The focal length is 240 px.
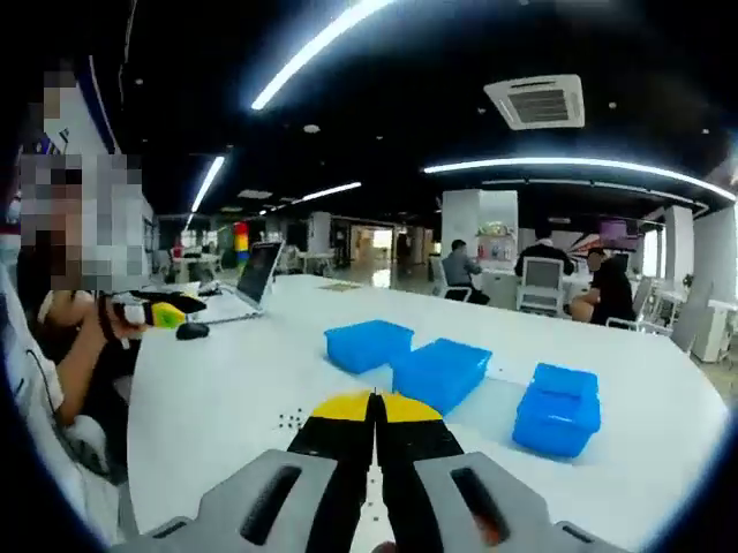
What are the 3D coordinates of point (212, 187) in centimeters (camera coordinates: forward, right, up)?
(456.8, -382.9, 217.4)

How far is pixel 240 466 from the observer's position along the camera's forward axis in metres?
0.179

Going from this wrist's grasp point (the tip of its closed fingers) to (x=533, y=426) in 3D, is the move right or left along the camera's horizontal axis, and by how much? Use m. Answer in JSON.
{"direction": "right", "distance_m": 0.184}

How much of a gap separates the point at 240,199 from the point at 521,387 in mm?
6215

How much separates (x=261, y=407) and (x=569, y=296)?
2.889m

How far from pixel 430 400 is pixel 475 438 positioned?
0.092m

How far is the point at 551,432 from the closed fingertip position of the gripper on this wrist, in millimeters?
249

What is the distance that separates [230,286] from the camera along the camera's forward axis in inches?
42.40

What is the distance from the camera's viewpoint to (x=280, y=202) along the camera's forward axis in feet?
16.807

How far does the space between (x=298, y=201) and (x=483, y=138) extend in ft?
13.113

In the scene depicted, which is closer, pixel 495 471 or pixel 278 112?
pixel 495 471

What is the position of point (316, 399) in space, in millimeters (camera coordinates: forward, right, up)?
(343, -91, -190)

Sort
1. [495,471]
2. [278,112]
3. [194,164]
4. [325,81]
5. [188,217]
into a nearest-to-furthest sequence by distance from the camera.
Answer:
[495,471]
[325,81]
[278,112]
[194,164]
[188,217]

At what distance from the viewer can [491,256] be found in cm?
364.6

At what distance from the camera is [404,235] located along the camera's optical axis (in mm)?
5016

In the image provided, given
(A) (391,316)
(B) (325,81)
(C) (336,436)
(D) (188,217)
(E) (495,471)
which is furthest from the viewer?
(D) (188,217)

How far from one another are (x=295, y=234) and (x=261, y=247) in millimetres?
4710

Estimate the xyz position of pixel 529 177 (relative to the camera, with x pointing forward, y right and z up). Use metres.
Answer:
(3.764, 3.037, 1.969)

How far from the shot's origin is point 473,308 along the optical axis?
3.147 feet

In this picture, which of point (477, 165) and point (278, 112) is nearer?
point (278, 112)

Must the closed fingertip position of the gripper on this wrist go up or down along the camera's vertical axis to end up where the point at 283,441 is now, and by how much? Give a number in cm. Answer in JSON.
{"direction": "down", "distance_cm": 14.7}

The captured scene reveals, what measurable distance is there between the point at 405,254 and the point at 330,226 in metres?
1.730

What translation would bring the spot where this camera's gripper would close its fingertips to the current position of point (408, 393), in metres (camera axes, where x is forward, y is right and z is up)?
(0.221, 0.043, -0.124)

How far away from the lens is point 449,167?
12.219ft

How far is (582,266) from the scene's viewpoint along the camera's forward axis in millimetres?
3528

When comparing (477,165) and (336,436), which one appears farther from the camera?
(477,165)

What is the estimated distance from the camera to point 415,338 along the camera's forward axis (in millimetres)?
629
